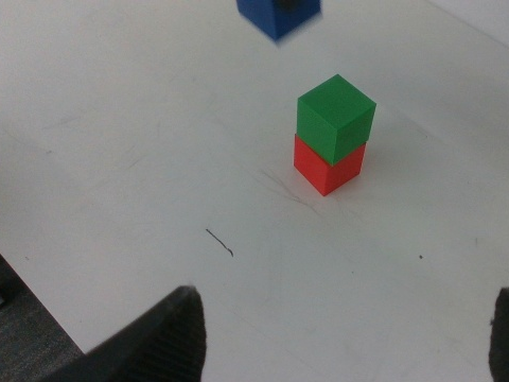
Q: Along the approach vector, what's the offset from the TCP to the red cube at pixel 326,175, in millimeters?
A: around 334 mm
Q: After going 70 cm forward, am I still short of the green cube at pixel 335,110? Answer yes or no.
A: no
